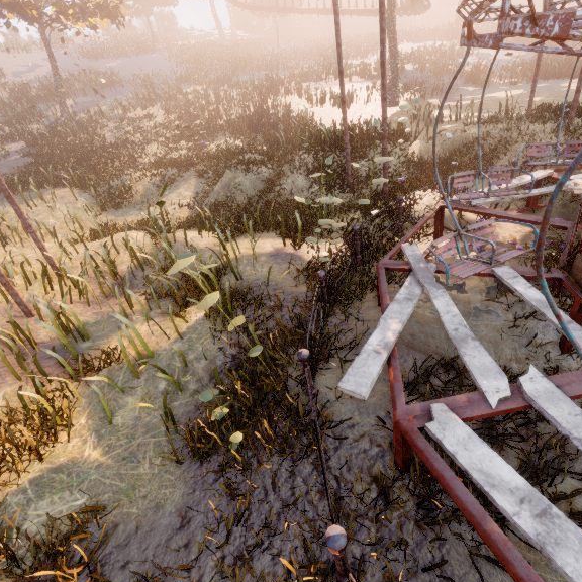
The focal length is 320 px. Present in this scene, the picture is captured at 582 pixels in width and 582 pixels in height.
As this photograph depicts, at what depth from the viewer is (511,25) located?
2201mm

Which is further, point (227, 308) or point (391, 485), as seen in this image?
point (227, 308)

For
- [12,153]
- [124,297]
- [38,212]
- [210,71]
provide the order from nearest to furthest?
[124,297] → [38,212] → [12,153] → [210,71]

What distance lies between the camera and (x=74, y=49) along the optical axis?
1770 inches

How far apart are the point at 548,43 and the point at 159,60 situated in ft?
148

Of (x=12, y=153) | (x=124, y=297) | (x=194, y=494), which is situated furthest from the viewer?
(x=12, y=153)

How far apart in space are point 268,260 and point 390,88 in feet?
64.0

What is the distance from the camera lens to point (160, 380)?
18.9 feet

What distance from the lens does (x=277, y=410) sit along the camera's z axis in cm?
457

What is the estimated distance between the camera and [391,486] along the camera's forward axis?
10.7 ft

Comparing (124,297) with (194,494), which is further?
(124,297)

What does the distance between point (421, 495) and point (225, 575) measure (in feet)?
6.89

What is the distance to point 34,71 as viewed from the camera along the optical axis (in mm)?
38051

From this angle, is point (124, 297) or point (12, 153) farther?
point (12, 153)

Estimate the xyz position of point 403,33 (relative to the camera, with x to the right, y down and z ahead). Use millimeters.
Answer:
(16024, -36534, 45060)

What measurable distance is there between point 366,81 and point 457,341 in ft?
101

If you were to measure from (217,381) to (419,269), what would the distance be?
3659 millimetres

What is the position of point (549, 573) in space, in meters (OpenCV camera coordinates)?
(2.28, 2.49, 2.86)

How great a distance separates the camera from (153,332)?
686 cm

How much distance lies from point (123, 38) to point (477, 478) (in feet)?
233

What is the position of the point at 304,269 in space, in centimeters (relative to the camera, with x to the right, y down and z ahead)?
(36, -57, 832)

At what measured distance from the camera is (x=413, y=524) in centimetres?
311

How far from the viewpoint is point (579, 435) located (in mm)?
2723
